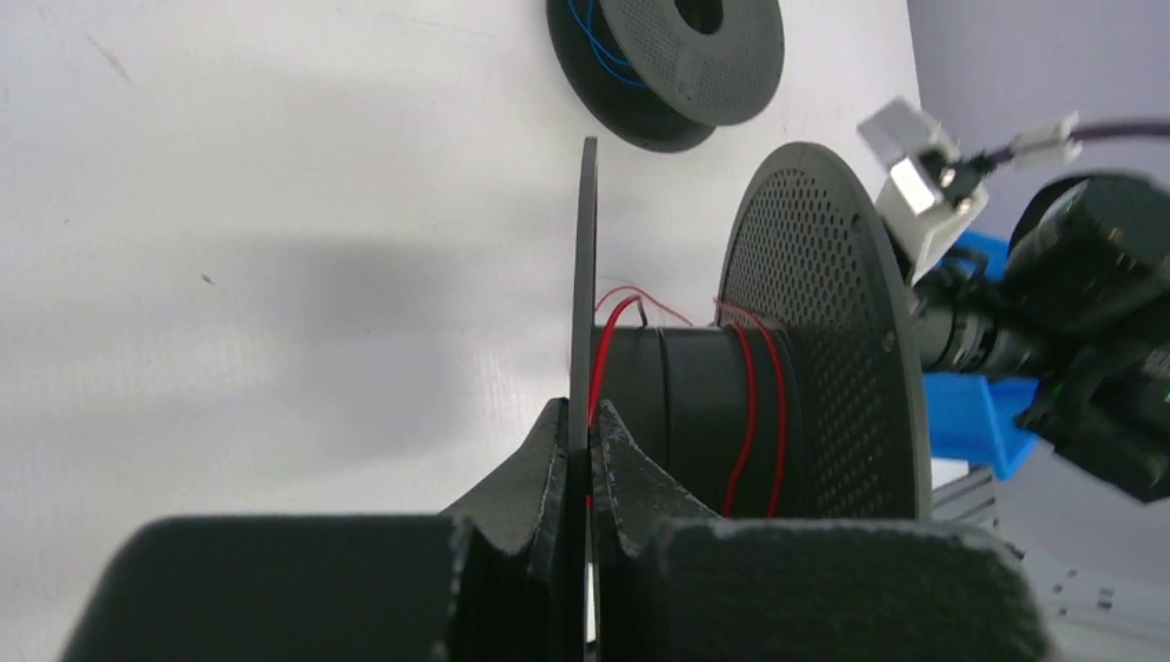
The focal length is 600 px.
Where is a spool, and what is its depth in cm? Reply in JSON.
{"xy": [672, 62], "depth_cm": 43.5}
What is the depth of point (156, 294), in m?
0.31
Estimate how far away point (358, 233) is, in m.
0.37
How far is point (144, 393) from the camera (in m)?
0.30
